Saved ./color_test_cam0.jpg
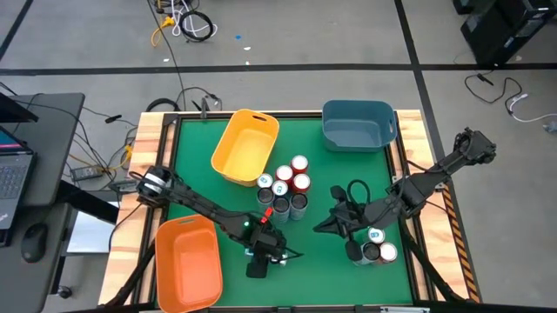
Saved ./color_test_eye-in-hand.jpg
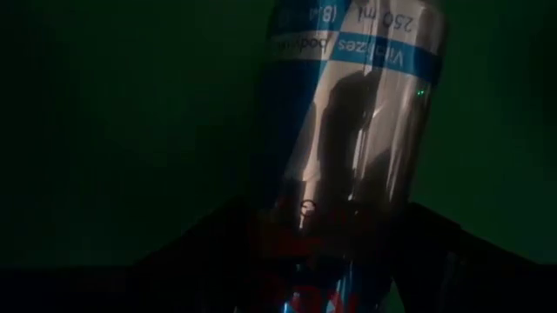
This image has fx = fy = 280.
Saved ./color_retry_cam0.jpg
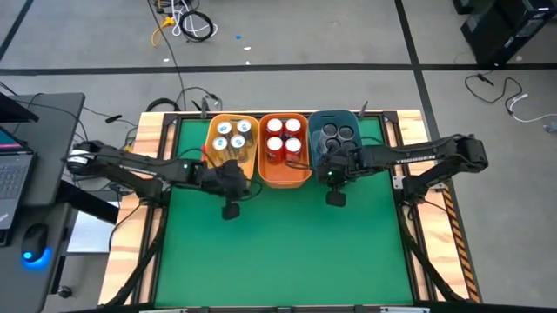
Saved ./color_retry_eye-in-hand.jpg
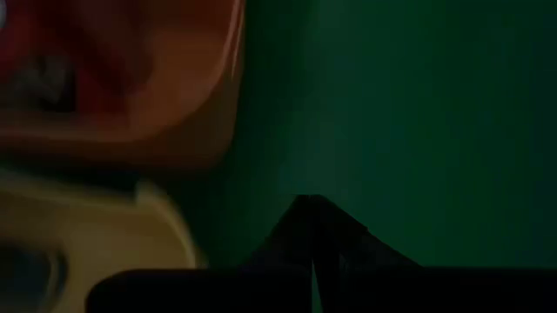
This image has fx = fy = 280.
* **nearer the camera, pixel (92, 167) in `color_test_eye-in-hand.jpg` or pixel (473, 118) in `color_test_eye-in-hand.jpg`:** Pixel (92, 167) in `color_test_eye-in-hand.jpg`
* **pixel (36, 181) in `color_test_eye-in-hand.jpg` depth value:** 10.3 cm
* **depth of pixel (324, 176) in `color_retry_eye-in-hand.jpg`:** 24.4 cm
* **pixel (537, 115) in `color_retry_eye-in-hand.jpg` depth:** 26.5 cm
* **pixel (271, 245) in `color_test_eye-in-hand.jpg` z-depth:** 7.6 cm
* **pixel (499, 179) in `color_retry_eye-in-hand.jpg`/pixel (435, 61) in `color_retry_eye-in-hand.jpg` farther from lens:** Pixel (435, 61) in `color_retry_eye-in-hand.jpg`
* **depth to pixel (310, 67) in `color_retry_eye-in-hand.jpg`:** 28.3 cm
